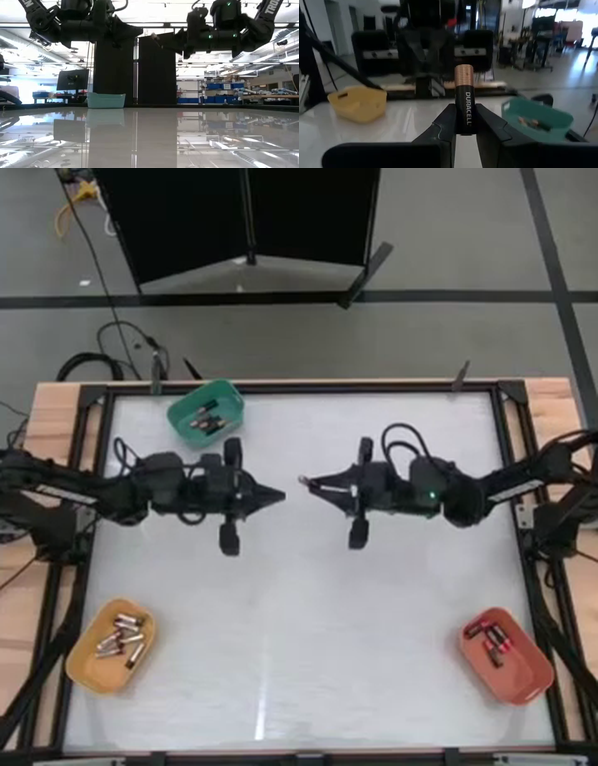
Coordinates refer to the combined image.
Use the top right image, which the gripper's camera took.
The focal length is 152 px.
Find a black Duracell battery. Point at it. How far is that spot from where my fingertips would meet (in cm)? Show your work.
Where the fingertips would meet: pixel (464, 110), depth ≈ 10.9 cm
Black Duracell battery: pixel (463, 105), depth ≈ 10.0 cm
Forward = object depth − fingertip depth = 10.0 − 10.9 = -0.9 cm
Right of the fingertips ≈ -0.1 cm
Down from the fingertips ≈ -0.5 cm
Distance = √(forward² + right² + down²) = √((-0.9)² + (-0.1)² + (-0.5)²) = 1.0 cm
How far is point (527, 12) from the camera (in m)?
4.64
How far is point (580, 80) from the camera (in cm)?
345.8
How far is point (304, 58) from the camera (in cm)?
47.4
